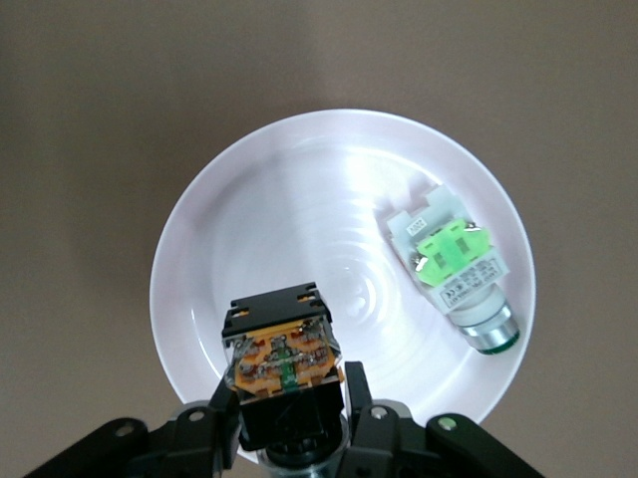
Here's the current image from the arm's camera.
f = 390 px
Distance of the point at (364, 358) from the lens? Answer: Close to 20 cm.
I want to know how far the point at (565, 174) is from the camera. Answer: It's 20 cm away.
Say the depth of the point at (5, 143). Answer: About 18 cm from the camera.
Find the distance between the point at (111, 218) and the camera. Answer: Looks like 19 cm.
Need depth of the point at (275, 304) from the camera. Answer: The point at (275, 304) sits about 14 cm away.
What is the true 3D distance from the point at (275, 304) to the point at (565, 174)? Answer: roughly 16 cm
